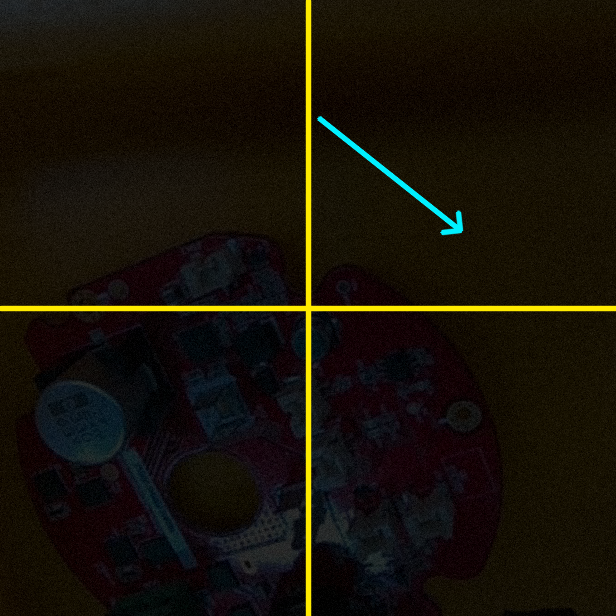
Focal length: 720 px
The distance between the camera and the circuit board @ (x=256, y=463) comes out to 5.2 in.
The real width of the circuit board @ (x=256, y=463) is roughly 3.6 in.
